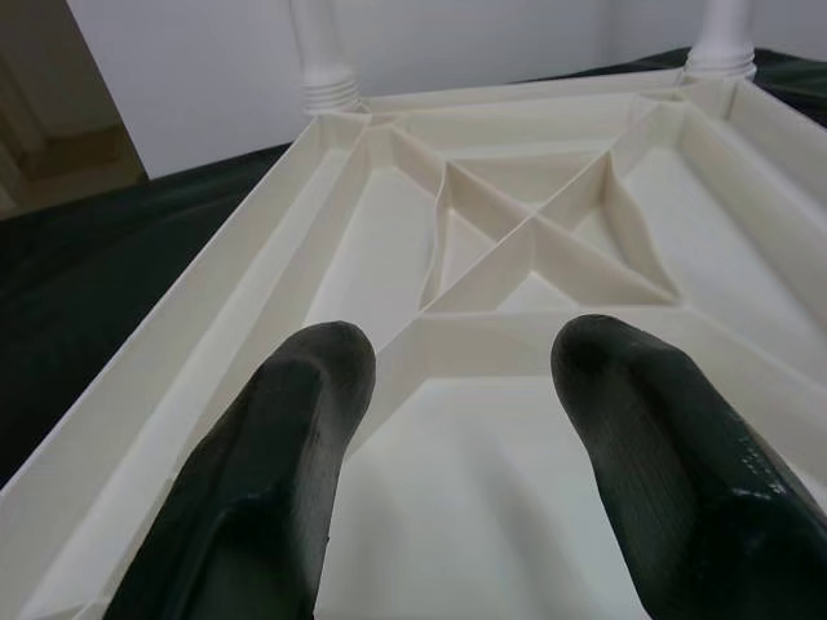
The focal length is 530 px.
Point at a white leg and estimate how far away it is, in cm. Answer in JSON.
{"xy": [331, 89], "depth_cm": 43.5}
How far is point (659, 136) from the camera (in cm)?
34.1
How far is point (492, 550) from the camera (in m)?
0.14
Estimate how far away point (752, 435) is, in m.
0.06
